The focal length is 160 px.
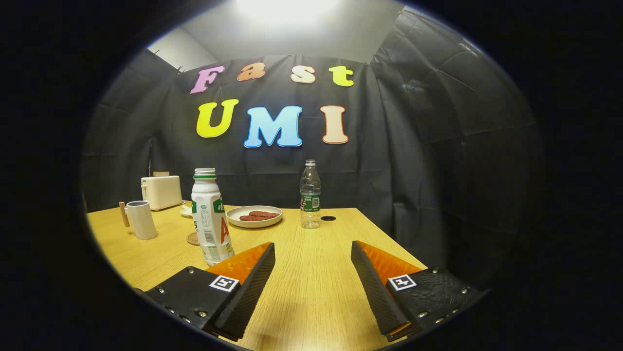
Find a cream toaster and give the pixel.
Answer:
(162, 191)

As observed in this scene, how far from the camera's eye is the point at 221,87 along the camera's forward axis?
2.856 feet

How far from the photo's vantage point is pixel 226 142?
0.885m

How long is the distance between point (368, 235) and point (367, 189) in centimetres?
55.1

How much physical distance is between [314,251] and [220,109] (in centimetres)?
116.4

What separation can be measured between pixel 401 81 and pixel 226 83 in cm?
126.9

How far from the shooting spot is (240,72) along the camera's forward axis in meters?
0.877

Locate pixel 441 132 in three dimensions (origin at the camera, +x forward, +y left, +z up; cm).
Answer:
(56.3, -60.8, 27.4)

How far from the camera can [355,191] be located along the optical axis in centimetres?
93.2

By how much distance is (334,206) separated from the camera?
926 millimetres

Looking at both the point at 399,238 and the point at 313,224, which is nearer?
the point at 313,224

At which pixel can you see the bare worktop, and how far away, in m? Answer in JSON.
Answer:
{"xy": [311, 292], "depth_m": 0.171}

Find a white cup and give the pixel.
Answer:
[141,219]

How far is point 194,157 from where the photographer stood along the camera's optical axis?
0.870m

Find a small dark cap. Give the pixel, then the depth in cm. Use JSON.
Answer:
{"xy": [328, 218], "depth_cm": 57.6}

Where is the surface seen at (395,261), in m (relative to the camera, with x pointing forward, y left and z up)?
(0.099, -0.062, -0.071)

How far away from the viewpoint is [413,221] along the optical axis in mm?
703

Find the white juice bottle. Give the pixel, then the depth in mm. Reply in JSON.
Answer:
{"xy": [210, 219], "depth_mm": 197}

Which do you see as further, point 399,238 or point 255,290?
point 399,238

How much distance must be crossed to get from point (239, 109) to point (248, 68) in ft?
1.600

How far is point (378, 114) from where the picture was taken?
0.877 meters

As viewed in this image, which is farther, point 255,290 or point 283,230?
point 283,230

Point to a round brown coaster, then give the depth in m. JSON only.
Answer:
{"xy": [192, 238], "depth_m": 0.301}
